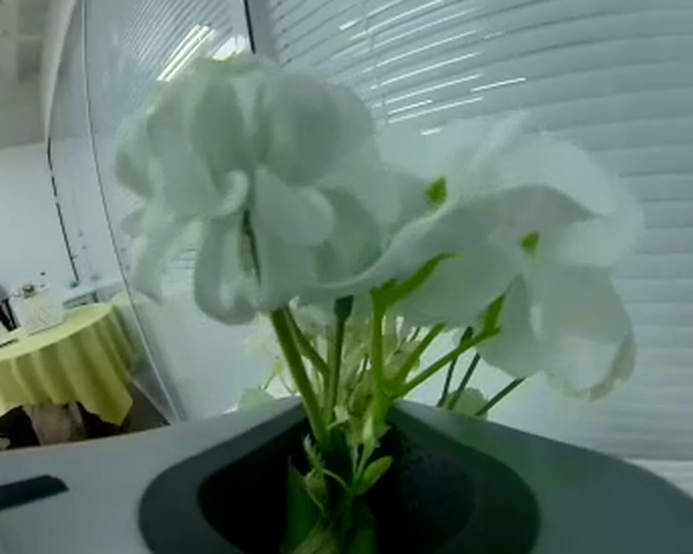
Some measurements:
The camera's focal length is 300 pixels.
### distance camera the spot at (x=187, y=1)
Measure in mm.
403 millimeters

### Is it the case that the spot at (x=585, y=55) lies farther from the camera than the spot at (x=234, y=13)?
Nope

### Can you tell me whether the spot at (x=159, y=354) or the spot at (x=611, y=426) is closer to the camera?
The spot at (x=611, y=426)

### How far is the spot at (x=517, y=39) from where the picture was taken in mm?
199 millimeters

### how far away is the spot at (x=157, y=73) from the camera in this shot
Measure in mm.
529 millimeters

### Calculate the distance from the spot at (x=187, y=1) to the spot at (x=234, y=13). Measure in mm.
197 millimeters

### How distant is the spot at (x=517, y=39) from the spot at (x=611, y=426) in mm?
402 millimeters

